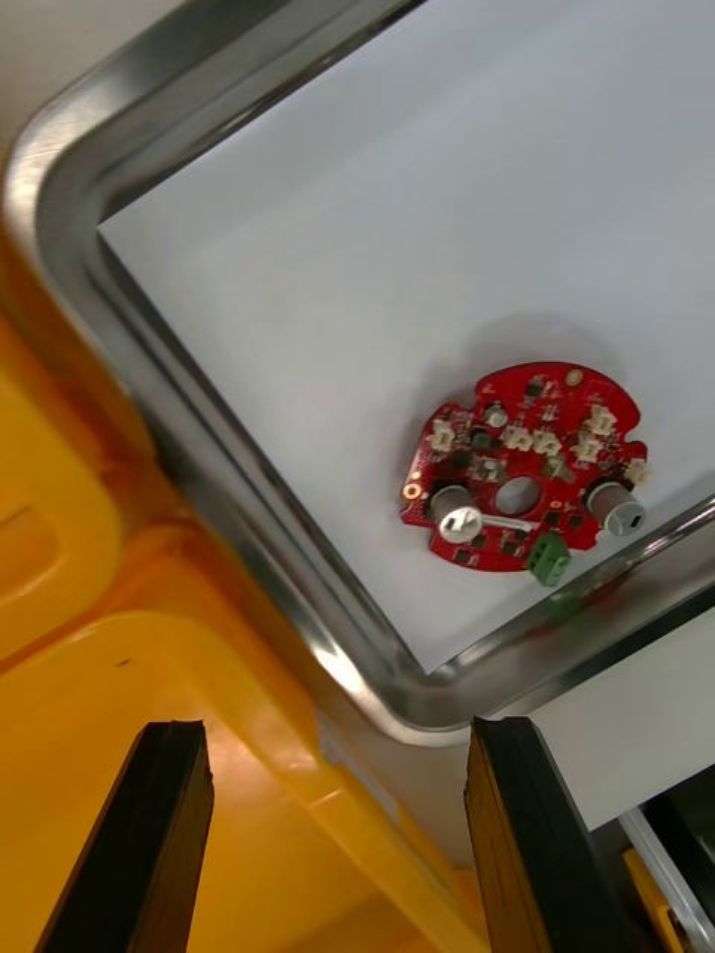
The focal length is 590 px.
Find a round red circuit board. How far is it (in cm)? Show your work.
Position in the image: (565, 432)
Endpoints: (453, 562), (592, 371)
Size in the image = √((592 − 453)² + (562 − 371)²) = 236 px
True size ≈ 9.0 cm
Depth = focal length × true size / size in the image = 590 × 9.0 / 236 = 22.5 cm
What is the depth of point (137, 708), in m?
0.242
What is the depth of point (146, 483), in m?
0.208
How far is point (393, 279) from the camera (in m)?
0.196
